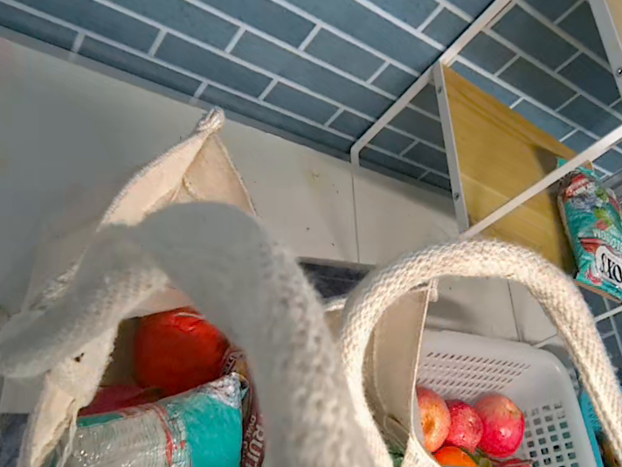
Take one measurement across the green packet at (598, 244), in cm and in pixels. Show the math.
Actual size ≈ 14.4 cm
Opposite edges: (581, 166), (610, 296)
Apparent size = √((610 − 581)² + (296 − 166)²) = 133 px
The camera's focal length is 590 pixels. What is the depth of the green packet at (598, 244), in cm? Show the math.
Depth = focal length × actual size / apparent size = 590 × 14.4 / 133 = 63.9 cm
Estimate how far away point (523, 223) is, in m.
0.620
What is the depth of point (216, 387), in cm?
37.1
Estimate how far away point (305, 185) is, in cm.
68.2
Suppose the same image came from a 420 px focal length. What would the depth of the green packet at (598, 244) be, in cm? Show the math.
Depth = focal length × actual size / apparent size = 420 × 14.4 / 133 = 45.5 cm
